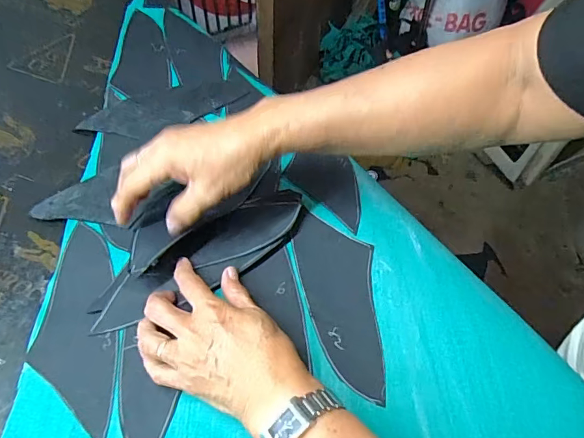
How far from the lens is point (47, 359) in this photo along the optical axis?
367 millimetres

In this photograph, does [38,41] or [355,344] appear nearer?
[355,344]

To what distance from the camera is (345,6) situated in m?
1.866

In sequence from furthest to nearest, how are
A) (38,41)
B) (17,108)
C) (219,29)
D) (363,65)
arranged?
(219,29), (363,65), (38,41), (17,108)

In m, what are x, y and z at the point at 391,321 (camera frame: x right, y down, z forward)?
(0.088, 0.091, 0.389)

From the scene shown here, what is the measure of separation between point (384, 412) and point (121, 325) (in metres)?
0.235

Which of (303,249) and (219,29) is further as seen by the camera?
(219,29)

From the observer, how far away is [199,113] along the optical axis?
508 millimetres

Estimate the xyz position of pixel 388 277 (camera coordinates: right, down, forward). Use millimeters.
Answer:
(90, 55, 408)

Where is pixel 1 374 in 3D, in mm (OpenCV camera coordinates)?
(-242, 130, 364)

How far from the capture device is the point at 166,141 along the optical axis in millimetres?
342

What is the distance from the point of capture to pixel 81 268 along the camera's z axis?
0.415 metres

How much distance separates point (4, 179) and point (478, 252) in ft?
3.871

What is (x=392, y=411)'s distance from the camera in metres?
0.351

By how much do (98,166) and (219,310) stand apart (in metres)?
0.237

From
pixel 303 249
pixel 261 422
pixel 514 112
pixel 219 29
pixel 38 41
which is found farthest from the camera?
pixel 219 29

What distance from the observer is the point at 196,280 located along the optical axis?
36.5 cm

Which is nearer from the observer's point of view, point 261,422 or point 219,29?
point 261,422

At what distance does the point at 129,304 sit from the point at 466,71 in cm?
33.9

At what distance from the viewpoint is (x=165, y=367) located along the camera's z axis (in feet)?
1.123

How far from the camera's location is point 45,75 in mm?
555

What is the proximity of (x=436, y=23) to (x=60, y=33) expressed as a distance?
1286 millimetres

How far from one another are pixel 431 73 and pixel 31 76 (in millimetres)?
495
